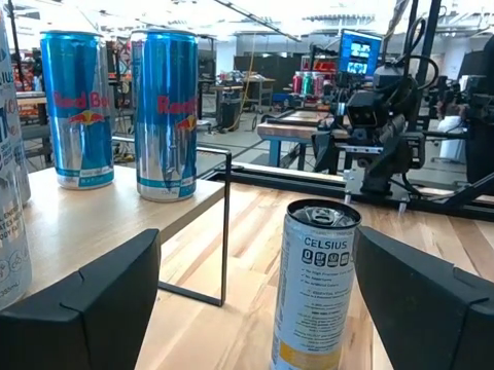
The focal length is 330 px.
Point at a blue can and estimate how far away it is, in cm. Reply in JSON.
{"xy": [165, 49], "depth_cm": 24.8}
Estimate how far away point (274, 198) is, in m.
0.733
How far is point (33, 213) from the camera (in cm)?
26.1
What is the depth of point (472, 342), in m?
0.060
